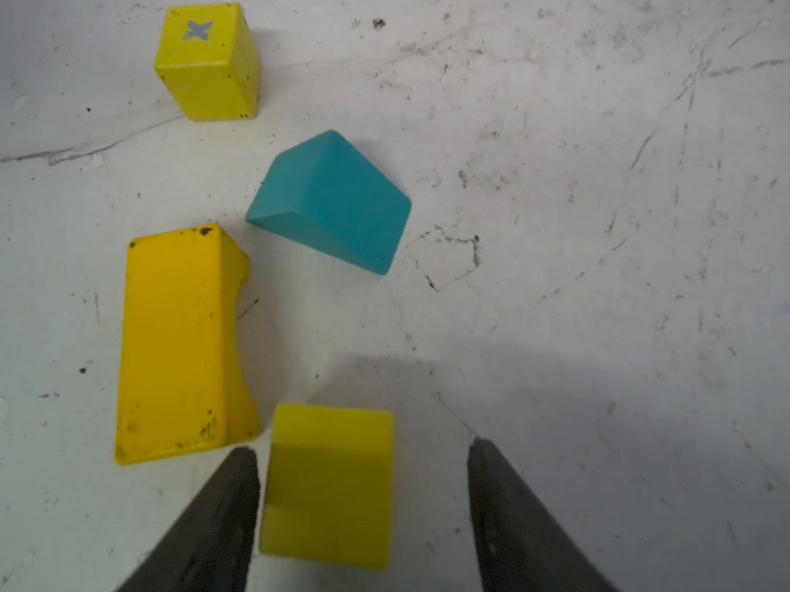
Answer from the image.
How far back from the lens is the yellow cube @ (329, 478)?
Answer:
Around 9.3cm.
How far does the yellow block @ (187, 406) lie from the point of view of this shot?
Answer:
About 10.1cm from the camera.
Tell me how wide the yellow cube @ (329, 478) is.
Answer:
Somewhere near 3.0cm.
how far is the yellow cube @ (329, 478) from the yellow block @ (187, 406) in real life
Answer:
The distance is about 4.0cm.
